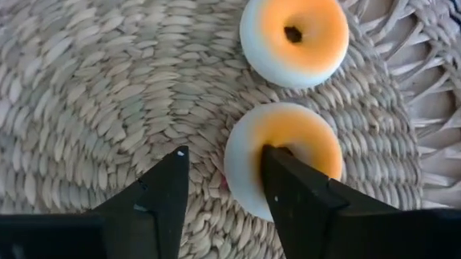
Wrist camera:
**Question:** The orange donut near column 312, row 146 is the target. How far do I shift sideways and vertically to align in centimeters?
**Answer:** right: 3.3 cm, up: 0.7 cm

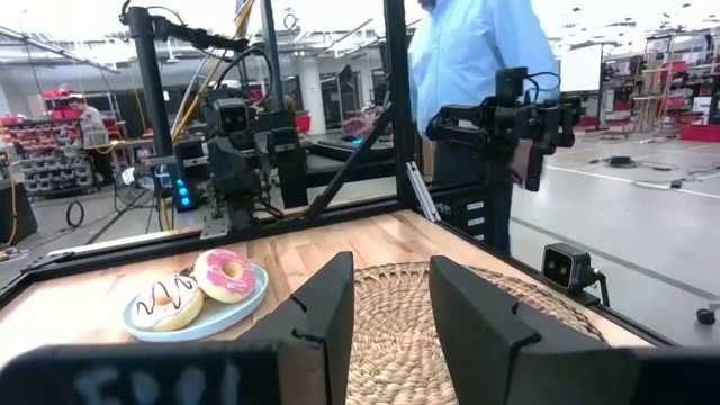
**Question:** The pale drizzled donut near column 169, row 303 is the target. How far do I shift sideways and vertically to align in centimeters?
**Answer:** left: 24.3 cm, down: 20.2 cm

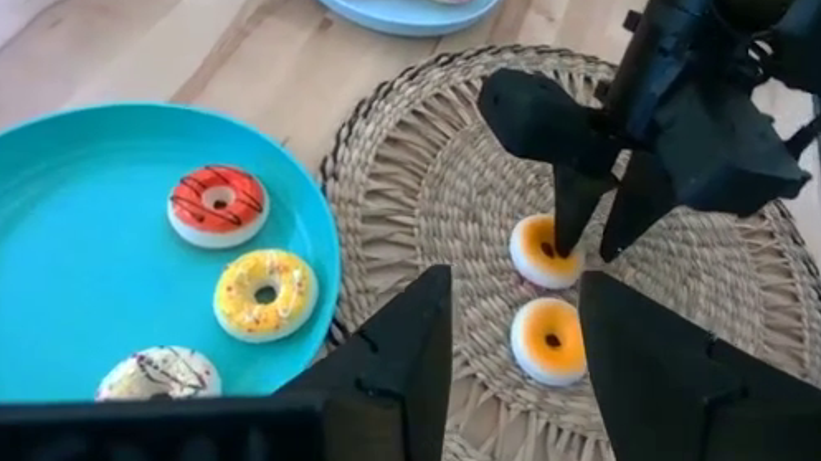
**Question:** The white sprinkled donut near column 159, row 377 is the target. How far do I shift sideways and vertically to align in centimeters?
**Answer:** left: 14.8 cm, down: 9.7 cm

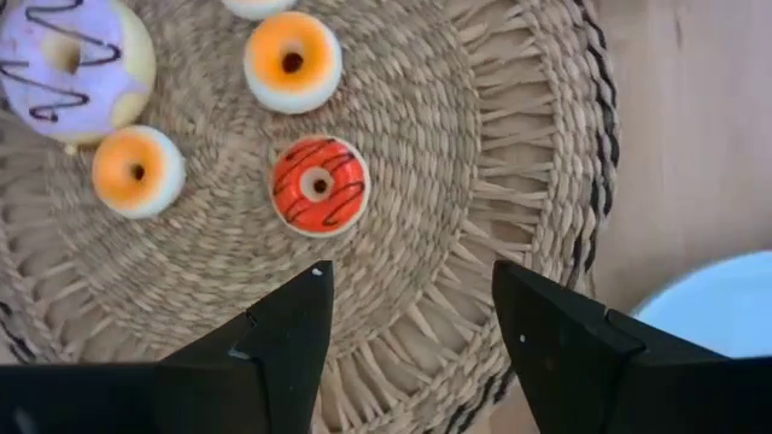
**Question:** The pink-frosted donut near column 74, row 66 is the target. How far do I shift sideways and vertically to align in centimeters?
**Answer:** left: 17.1 cm, up: 5.6 cm

